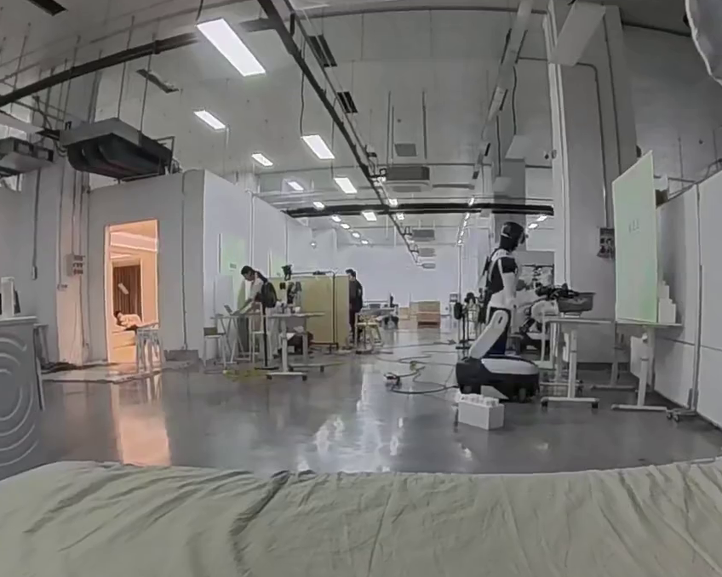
The depth of the spot at (x=450, y=145) is 7.98 meters.
The depth of the spot at (x=266, y=253) is 7.86 meters.
The depth of the spot at (x=51, y=346) is 6.40 meters.
The depth of the spot at (x=408, y=208) is 7.49 meters.
The depth of the spot at (x=223, y=32) is 4.12 meters.
The depth of the spot at (x=612, y=339) is 4.82 meters.
From the viewpoint of this photo, the spot at (x=189, y=103) is 7.37 meters away.
